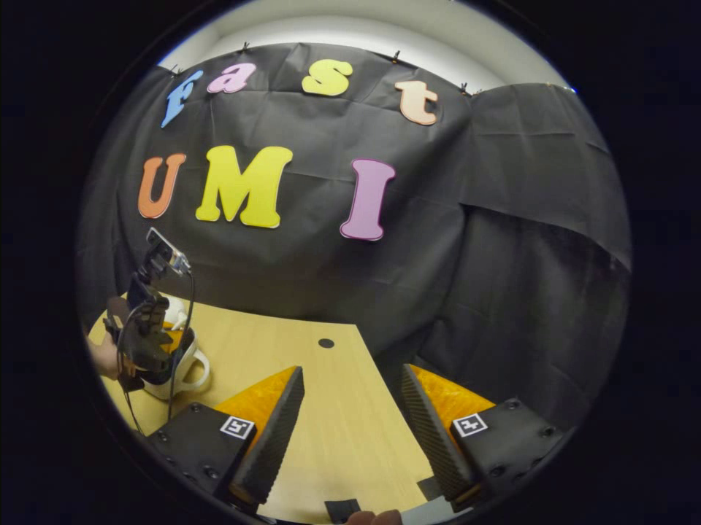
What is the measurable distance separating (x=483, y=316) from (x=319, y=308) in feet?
2.271

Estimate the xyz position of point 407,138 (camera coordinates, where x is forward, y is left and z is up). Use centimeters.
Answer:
(82.9, -23.1, 57.5)

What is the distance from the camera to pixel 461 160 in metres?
0.946

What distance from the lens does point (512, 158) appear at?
2.460 ft

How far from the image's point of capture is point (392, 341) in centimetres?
104.9

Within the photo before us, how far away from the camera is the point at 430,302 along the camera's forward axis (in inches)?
41.65

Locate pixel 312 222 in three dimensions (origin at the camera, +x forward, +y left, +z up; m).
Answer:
(0.833, 0.131, 0.166)

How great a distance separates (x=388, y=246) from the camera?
0.932 m

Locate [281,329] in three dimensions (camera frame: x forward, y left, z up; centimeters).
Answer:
(81.6, 25.2, -27.6)

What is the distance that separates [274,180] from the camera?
78.4 cm

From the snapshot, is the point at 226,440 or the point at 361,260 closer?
the point at 226,440

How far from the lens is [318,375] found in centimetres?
60.7

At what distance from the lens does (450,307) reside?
1.040 metres

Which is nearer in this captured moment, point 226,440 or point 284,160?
point 226,440

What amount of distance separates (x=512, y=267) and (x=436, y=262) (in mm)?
334

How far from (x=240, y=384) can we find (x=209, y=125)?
105.3cm

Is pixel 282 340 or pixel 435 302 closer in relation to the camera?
pixel 282 340

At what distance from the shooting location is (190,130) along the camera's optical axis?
687 mm

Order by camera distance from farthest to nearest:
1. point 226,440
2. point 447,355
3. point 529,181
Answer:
point 447,355 → point 529,181 → point 226,440

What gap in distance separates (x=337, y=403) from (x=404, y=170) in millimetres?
919

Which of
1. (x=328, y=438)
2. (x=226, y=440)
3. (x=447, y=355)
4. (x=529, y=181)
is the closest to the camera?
(x=226, y=440)

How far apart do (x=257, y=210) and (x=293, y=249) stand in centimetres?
21.1

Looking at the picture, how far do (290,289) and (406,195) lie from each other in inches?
24.14
